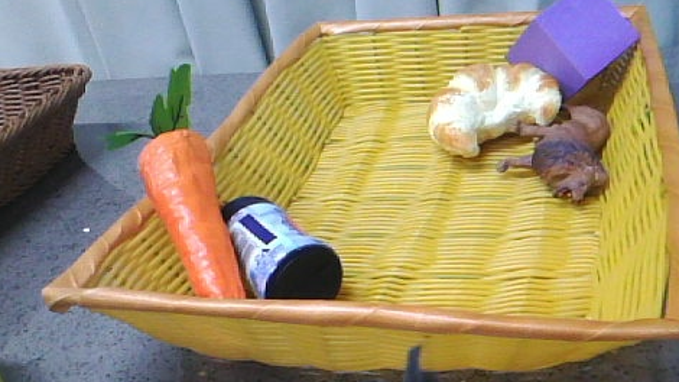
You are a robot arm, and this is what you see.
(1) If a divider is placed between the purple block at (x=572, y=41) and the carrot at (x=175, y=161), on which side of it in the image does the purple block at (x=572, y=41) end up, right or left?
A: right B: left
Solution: A
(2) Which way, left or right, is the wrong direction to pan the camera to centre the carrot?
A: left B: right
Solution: B
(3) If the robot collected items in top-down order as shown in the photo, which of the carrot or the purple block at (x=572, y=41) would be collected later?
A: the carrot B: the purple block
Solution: A
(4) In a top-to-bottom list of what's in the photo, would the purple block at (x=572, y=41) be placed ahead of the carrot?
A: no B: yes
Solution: B
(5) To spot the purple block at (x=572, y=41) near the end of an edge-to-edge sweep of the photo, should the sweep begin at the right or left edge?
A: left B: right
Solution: A
